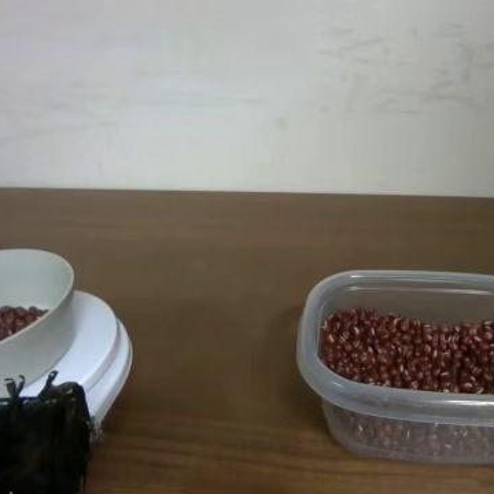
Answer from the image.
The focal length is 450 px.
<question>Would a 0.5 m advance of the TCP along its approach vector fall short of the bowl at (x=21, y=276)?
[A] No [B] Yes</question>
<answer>A</answer>
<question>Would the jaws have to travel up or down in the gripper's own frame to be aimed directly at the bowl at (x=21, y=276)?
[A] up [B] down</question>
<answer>B</answer>
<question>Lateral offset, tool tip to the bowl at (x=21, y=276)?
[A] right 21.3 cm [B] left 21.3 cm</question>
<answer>B</answer>
